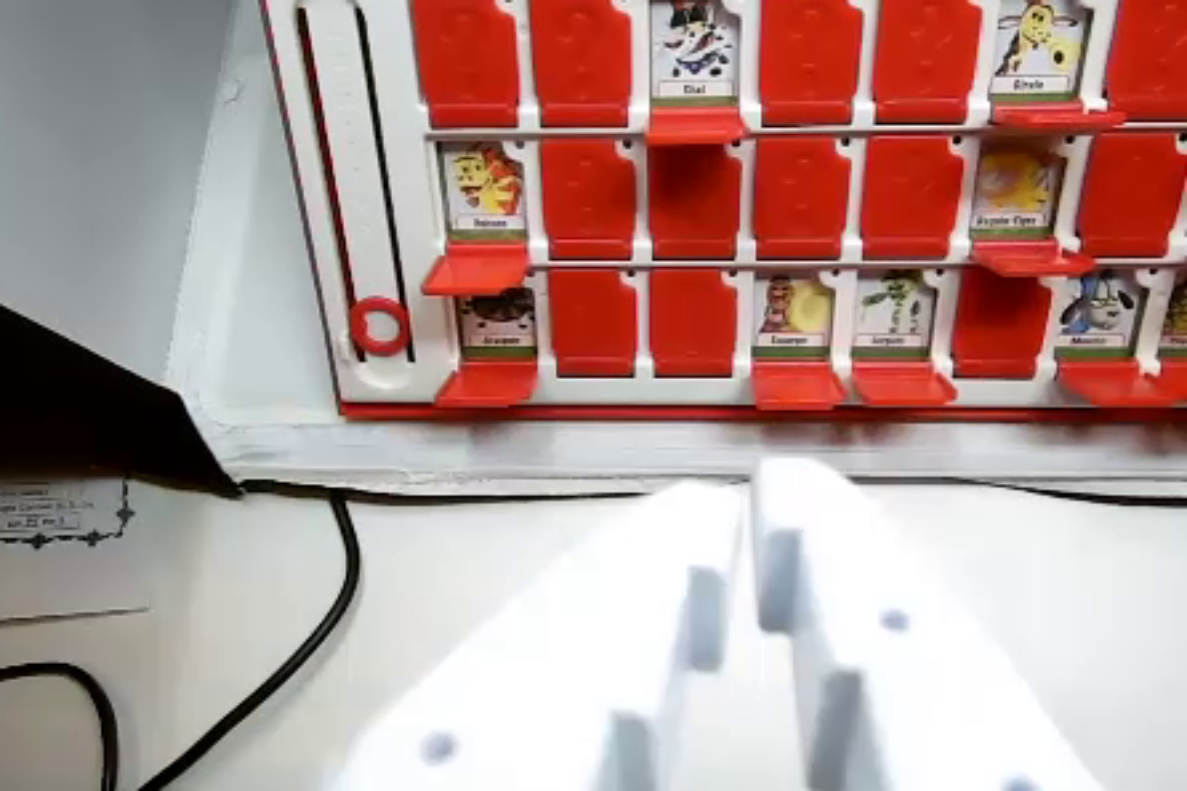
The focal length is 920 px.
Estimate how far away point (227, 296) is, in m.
0.332
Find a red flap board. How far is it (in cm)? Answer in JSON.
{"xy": [581, 38], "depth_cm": 25.3}
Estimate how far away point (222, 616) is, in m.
0.295
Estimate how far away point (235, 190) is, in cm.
34.7
